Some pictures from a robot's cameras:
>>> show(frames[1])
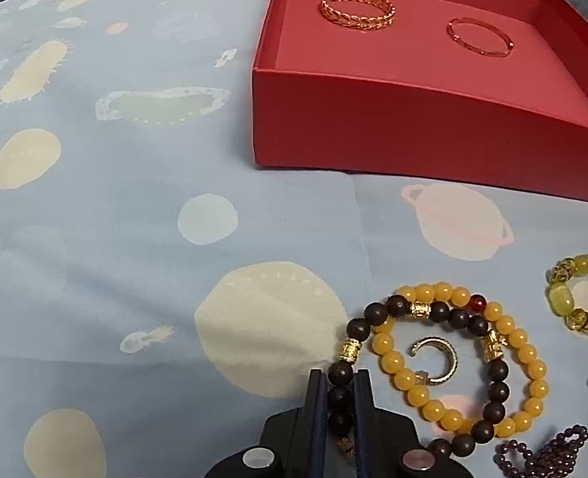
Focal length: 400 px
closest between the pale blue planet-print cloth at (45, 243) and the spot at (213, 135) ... The pale blue planet-print cloth at (45, 243)
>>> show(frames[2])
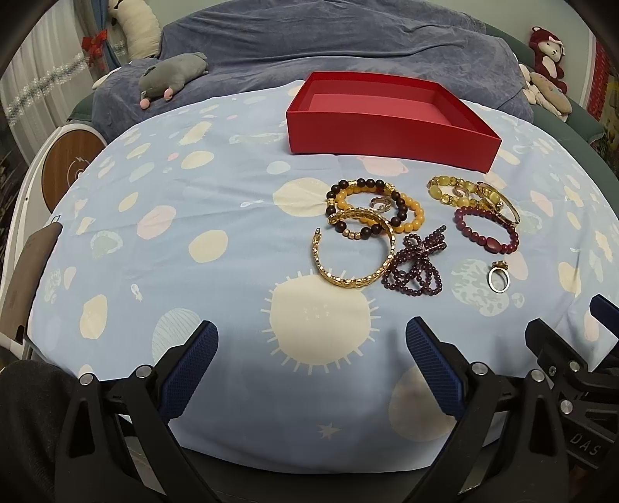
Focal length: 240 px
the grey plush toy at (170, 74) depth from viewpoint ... 0.70m
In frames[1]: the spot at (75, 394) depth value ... 0.12m
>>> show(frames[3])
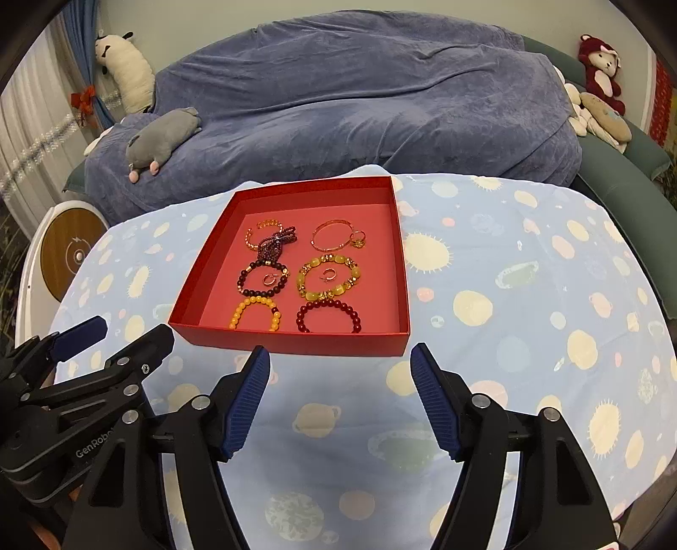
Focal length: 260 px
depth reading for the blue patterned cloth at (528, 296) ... 0.25m
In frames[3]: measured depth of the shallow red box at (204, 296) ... 0.30m
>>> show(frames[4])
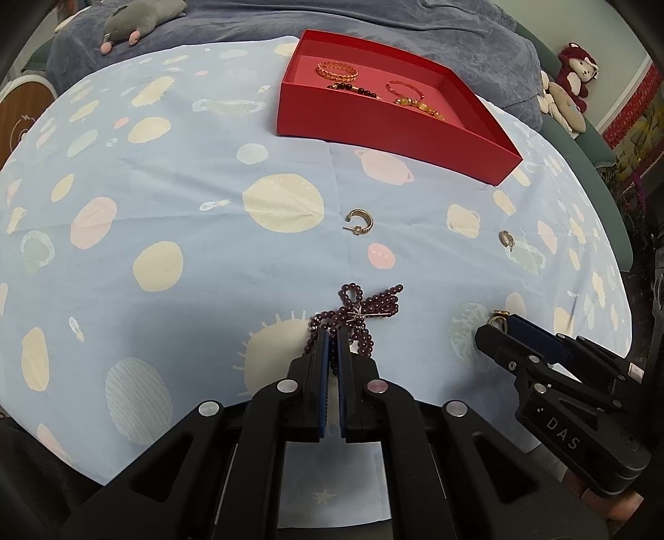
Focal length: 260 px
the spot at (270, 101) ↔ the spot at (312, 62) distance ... 0.15m
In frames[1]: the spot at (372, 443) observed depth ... 0.08m
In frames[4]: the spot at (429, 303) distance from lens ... 0.15m
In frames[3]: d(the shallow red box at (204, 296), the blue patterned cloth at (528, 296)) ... 0.40m
